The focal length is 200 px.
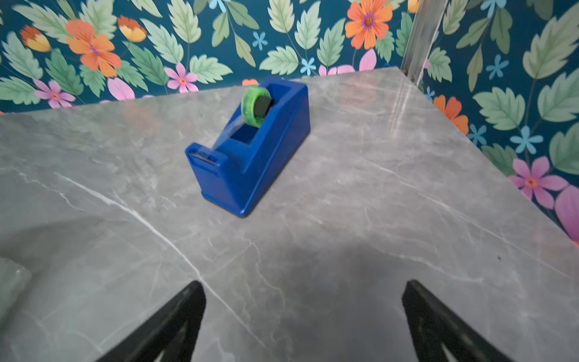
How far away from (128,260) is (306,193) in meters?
0.182

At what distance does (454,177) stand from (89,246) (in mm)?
390

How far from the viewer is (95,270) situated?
0.186 meters

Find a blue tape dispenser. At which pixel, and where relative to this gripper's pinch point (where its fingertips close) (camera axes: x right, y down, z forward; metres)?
(250, 150), offset (-0.046, -0.075, 0.105)

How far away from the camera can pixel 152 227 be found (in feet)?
0.689

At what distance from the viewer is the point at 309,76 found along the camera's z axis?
1.343 feet

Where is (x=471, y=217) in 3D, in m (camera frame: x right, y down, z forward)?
(0.169, 0.037, 0.196)

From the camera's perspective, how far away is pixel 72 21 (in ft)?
1.085

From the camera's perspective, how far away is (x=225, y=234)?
0.199m

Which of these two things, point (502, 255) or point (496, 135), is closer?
point (502, 255)

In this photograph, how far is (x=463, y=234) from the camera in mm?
186

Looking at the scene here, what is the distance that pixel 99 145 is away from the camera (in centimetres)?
30.6

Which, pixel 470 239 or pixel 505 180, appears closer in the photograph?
pixel 470 239

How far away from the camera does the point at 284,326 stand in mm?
151

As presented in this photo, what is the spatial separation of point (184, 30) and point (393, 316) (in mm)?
469

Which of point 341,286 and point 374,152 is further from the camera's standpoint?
point 374,152

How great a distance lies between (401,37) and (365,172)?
295 millimetres

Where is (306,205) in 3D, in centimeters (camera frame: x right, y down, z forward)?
(1.0, 2.8, 21.6)
